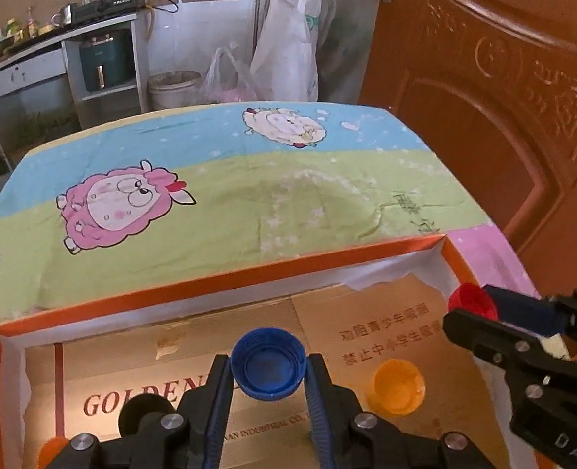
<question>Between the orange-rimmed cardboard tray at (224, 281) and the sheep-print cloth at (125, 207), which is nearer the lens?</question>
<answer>The orange-rimmed cardboard tray</answer>
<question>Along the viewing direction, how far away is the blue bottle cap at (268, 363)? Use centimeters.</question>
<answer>11.5 cm</answer>
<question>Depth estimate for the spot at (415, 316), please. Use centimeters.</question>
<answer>17.6 cm</answer>
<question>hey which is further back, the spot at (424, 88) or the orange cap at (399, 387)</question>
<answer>The spot at (424, 88)</answer>
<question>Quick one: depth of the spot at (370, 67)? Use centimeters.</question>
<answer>79.1 cm</answer>
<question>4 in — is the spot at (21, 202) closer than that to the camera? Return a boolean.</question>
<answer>False</answer>
